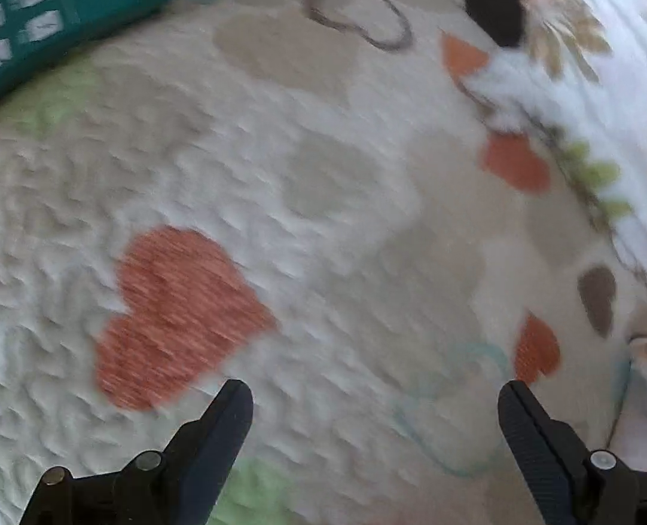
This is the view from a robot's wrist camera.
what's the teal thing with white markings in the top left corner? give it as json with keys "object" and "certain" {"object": "teal item with white rectangular markings, only partly in view", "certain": false}
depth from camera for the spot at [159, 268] Approximately 0.174 m.
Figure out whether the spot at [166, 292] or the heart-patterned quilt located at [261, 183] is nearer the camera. The spot at [166, 292].
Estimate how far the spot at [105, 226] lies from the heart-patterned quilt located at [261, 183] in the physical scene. Approximately 0.092 m.
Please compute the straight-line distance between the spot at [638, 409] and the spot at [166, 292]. Approximately 0.415 m.
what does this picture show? a black two-fingered gripper is over a pale quilted fabric printed with hearts, with part of a teal object in one corner and a white floral fabric in another.
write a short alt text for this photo robot gripper fingers above a cream quilted fabric with colorful heart prints.
